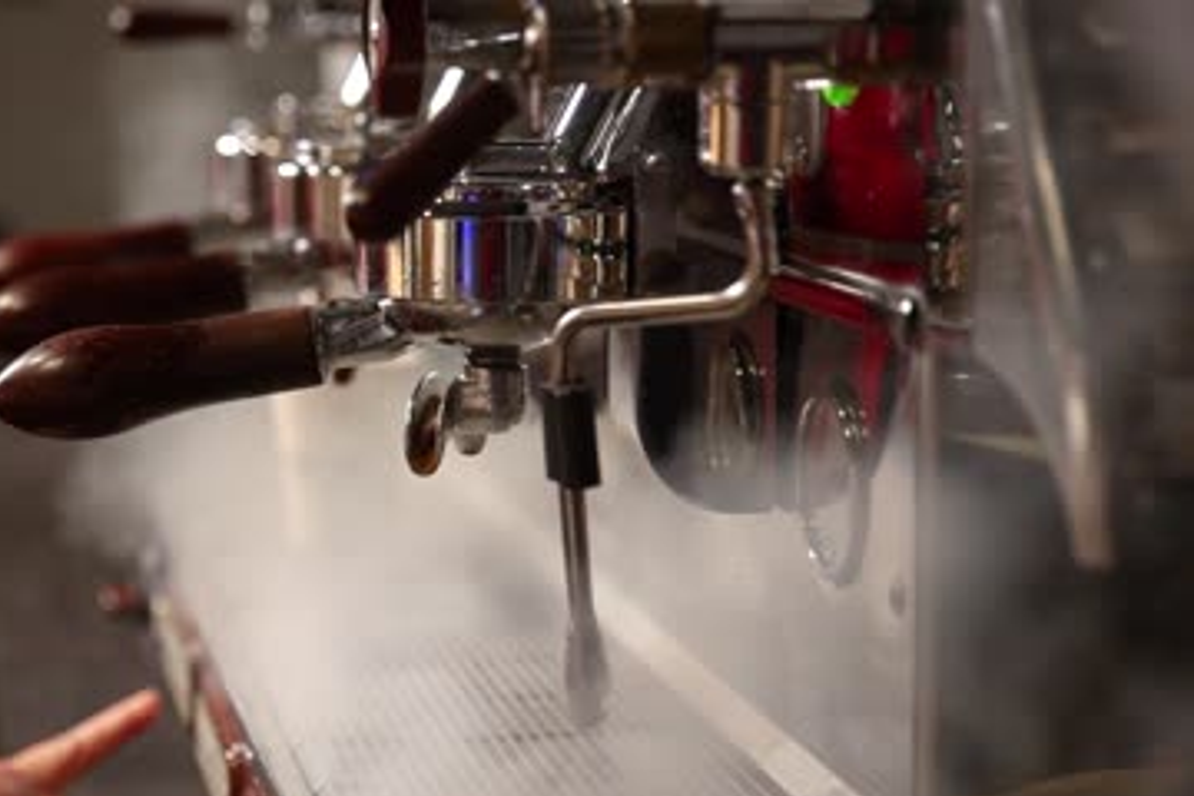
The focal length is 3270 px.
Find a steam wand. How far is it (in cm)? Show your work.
Position in the image: (585, 432)
Endpoints: (572, 718), (751, 180)
Apparent size = sqrt((751 - 572)^2 + (718 - 180)^2) = 567 px
True size ≈ 21.0 cm
Distance from the camera = focal length * true size / apparent size = 3270 * 21.0 / 567 = 121.1 cm
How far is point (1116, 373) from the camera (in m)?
1.002
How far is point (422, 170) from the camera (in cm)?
111.1
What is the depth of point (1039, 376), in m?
1.010
